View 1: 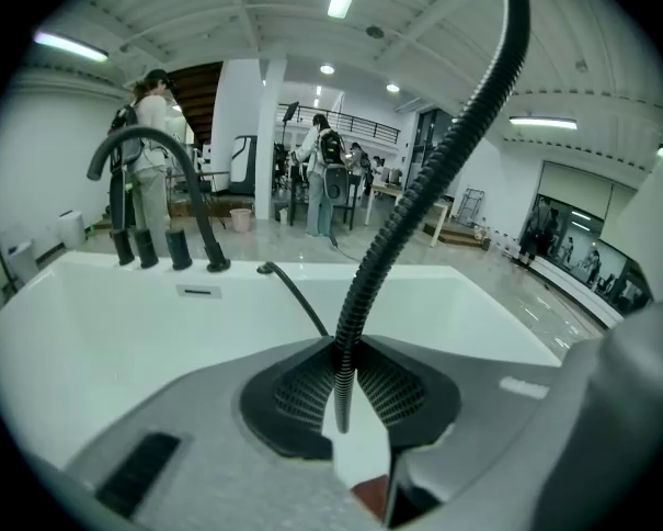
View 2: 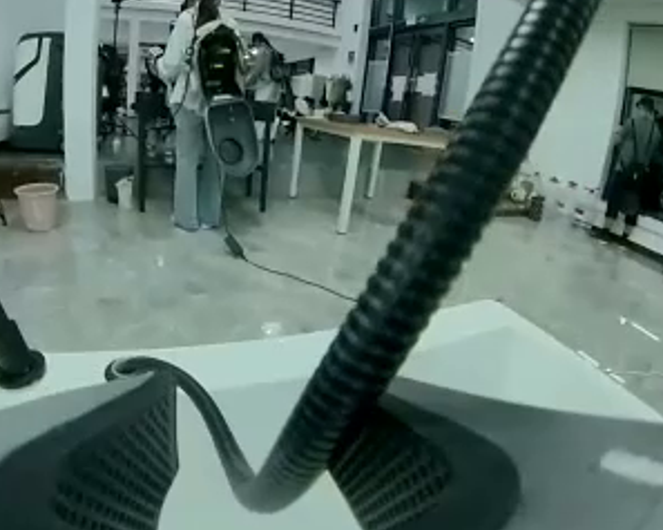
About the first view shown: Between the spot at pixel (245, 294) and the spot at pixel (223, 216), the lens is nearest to the spot at pixel (245, 294).
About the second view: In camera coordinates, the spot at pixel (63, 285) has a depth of 1.2 m.
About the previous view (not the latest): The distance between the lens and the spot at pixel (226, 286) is 0.3 m.
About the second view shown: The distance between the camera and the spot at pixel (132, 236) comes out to 1.8 m.
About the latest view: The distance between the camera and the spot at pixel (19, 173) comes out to 1.7 m.
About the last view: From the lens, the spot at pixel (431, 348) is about 0.5 m away.
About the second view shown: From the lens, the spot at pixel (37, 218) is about 1.5 m away.
